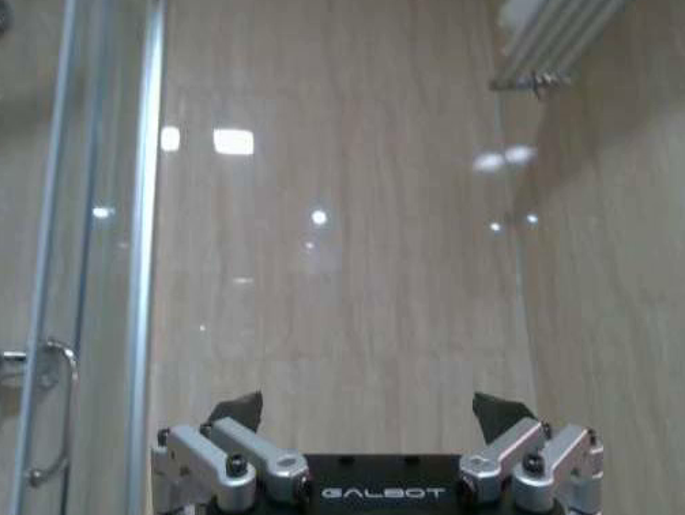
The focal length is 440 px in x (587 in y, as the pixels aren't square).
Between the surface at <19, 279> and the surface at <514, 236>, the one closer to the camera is the surface at <19, 279>.
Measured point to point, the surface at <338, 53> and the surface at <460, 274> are 0.542 m apart.
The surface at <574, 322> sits 0.998 m from the camera.
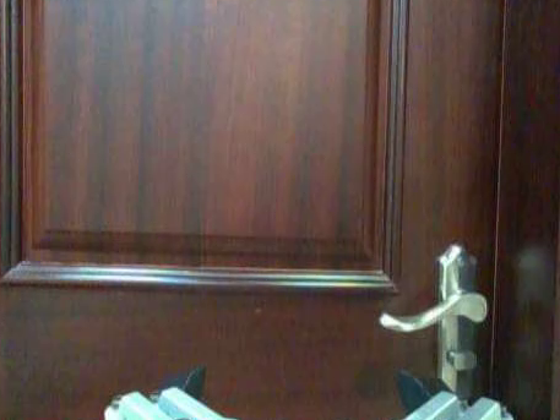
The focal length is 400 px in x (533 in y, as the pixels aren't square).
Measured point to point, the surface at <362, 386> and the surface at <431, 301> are 0.109 m apart.
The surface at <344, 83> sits 0.457 m from the camera.
